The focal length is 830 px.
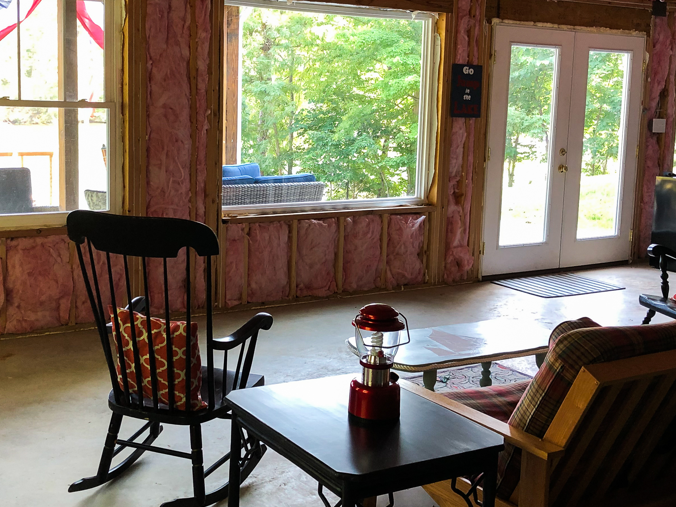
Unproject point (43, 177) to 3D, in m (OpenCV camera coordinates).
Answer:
(-1.82, -0.47, 5.02)

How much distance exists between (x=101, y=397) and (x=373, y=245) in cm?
292

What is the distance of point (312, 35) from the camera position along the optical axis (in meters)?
8.20

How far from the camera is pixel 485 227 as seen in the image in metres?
7.08

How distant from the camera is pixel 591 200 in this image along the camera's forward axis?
7.74 m

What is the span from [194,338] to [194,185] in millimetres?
2856

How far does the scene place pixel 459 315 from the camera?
19.2 ft

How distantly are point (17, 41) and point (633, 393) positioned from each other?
13.2 feet

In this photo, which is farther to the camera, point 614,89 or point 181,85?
point 614,89

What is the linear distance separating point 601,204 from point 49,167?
5.05 metres

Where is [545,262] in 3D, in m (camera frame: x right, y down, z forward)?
(1.82, 0.07, 7.49)

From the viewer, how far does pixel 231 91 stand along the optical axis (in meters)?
6.82

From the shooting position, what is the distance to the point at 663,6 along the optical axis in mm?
7669

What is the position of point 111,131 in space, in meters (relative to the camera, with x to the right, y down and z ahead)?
(-1.45, -0.78, 5.19)

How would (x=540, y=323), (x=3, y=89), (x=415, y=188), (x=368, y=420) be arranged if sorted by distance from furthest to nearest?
(x=415, y=188) → (x=540, y=323) → (x=3, y=89) → (x=368, y=420)

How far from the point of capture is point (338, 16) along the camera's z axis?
6.63 metres

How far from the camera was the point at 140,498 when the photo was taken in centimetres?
303

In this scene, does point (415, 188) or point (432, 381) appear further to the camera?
point (415, 188)

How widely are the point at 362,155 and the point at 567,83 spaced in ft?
6.83

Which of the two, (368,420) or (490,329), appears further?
(490,329)

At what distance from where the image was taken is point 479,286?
6880 millimetres

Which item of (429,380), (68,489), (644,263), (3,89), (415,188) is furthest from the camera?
(644,263)

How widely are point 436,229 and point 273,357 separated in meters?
2.47
